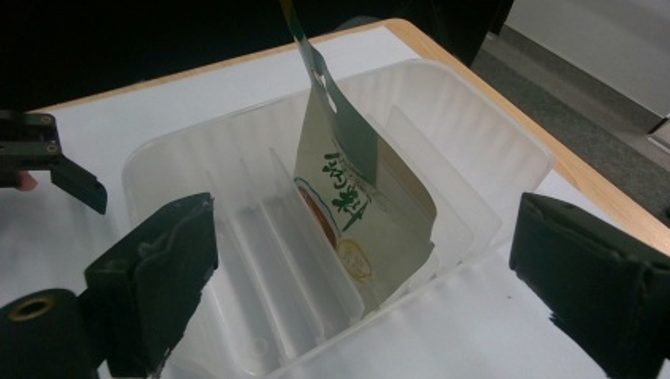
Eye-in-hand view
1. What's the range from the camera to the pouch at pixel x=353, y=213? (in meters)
0.192 m or so.
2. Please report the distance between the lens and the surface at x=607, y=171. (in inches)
Maybe 48.8 in.
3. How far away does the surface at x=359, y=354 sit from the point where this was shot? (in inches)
8.8 in, roughly.
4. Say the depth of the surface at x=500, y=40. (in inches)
Depth: 67.1 in.
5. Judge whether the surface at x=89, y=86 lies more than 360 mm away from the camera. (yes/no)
yes
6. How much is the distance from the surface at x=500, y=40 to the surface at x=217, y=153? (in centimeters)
About 187.4 cm, straight-line.
